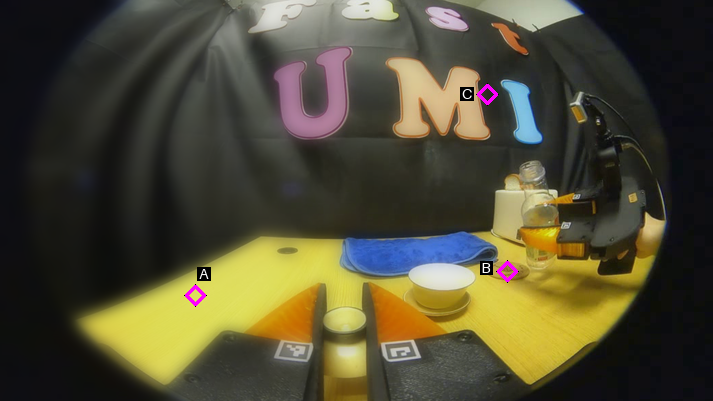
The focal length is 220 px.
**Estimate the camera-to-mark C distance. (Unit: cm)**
59.8 centimetres.

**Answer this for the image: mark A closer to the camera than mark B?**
Yes.

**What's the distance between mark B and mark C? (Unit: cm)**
67.6 centimetres.

